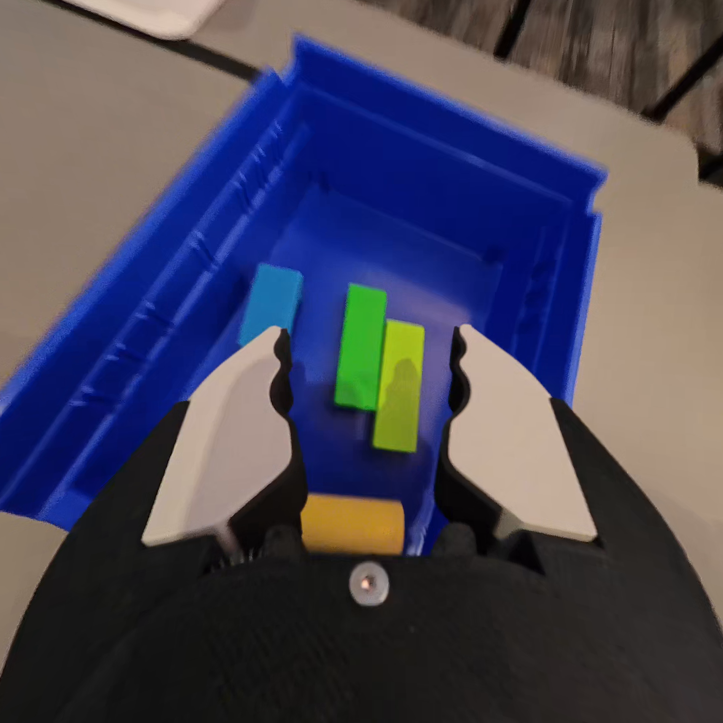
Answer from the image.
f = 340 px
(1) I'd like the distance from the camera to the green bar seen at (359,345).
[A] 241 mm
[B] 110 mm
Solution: [A] 241 mm
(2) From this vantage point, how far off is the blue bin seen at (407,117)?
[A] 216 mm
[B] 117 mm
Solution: [A] 216 mm
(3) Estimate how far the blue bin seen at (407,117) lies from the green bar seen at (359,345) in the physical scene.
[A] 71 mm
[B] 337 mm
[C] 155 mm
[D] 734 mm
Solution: [C] 155 mm
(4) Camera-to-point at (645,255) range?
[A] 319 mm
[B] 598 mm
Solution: [A] 319 mm
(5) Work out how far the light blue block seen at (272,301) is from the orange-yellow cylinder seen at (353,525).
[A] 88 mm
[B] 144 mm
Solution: [B] 144 mm
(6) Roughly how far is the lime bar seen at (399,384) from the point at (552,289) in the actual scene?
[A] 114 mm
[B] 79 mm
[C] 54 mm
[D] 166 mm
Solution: [A] 114 mm
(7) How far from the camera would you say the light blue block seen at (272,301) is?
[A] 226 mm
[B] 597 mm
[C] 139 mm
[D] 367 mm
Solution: [A] 226 mm
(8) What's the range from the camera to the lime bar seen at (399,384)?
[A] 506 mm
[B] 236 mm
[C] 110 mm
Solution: [B] 236 mm
